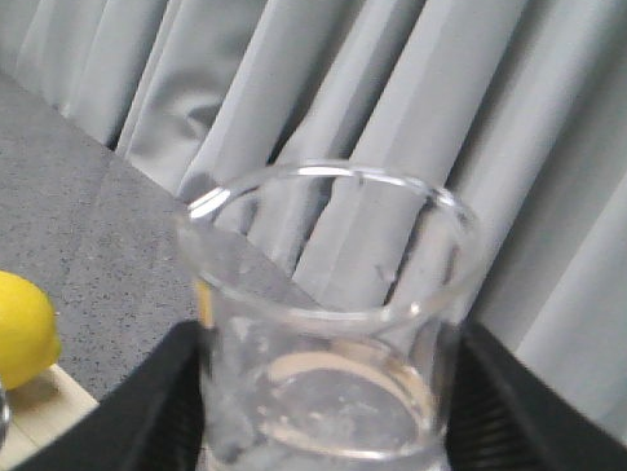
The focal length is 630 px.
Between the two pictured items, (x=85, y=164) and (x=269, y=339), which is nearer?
(x=269, y=339)

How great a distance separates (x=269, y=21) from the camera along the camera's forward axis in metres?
0.645

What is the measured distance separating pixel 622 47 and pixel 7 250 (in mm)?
532

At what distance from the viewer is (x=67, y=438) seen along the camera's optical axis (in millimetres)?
80

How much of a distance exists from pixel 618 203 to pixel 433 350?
18.67 inches

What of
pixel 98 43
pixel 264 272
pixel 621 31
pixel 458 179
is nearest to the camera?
pixel 264 272

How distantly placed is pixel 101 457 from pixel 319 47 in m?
0.644

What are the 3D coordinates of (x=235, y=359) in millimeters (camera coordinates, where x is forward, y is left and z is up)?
(95, 11, -18)

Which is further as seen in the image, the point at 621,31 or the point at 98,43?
the point at 98,43

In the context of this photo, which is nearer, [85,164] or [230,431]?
[230,431]

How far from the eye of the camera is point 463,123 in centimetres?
58.8

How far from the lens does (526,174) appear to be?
1.812 feet

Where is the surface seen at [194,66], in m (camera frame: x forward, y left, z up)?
(0.736, 0.139, 0.198)

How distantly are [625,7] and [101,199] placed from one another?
0.528 metres

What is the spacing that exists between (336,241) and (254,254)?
0.063ft

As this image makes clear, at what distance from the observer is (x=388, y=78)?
2.063ft

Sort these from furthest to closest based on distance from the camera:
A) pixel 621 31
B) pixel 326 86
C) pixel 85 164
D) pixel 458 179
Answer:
pixel 85 164
pixel 326 86
pixel 458 179
pixel 621 31

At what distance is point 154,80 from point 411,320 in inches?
28.25

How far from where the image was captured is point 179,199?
0.761 metres

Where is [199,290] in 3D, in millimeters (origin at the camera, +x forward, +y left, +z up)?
(95, 17, -8)

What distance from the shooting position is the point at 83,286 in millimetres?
519

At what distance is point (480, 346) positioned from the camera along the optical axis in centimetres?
10.3

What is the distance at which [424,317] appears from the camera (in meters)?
0.091
